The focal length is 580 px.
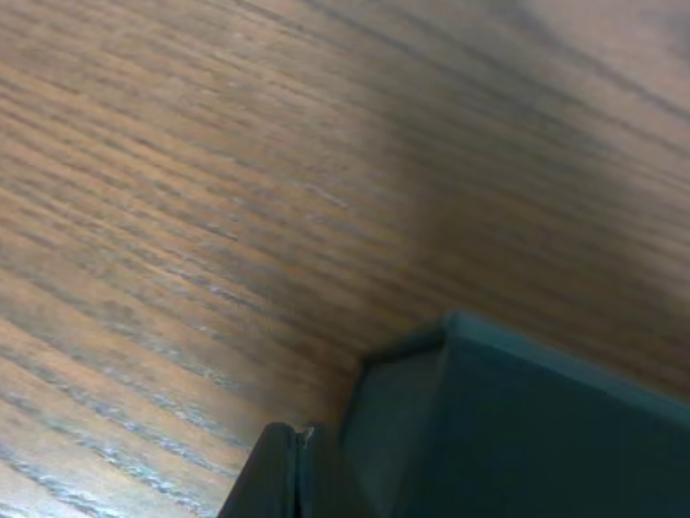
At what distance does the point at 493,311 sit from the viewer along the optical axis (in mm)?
187

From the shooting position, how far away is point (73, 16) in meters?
0.187

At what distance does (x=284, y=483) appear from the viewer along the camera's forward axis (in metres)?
0.073

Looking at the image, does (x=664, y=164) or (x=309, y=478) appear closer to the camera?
(x=309, y=478)

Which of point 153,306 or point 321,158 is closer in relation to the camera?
point 153,306

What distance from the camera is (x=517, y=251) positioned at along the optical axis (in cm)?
19.3

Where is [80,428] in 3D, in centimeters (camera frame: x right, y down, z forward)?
(-7.5, 4.8, 15.8)

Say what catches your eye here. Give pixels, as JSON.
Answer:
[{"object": "dark teal container", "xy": [595, 460]}]

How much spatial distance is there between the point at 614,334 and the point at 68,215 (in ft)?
0.580

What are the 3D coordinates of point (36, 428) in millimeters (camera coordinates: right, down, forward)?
(-88, 48, 156)

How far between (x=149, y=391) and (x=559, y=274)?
0.134 m

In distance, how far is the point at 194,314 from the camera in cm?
17.1

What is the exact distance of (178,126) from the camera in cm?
18.4

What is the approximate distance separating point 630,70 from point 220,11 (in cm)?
14.9

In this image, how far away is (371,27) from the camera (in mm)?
205

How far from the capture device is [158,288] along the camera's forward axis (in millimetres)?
171

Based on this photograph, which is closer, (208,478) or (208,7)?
(208,478)

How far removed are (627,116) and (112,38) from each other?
0.182 metres
